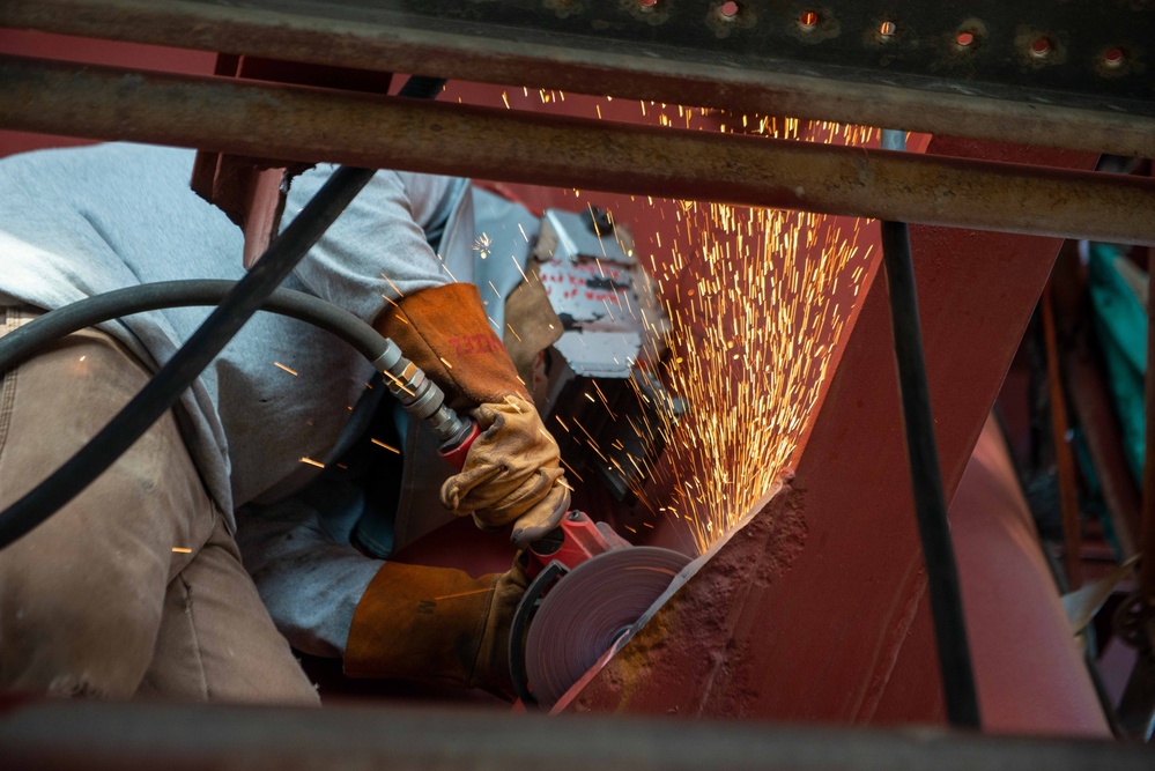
Input: Estimate, in the real 3D scene, the distance from the tan welding glove near (496, 408) to the sweatshirt sleeve near (374, 241).
Output: 0.24 metres.
Input: Along the viewing direction, how far away is the angle grinder near (574, 594)?
Output: 1.39 metres.
Input: How far does the angle grinder near (574, 594) sit from the leather glove cuff near (453, 345)?
Output: 0.31 metres.
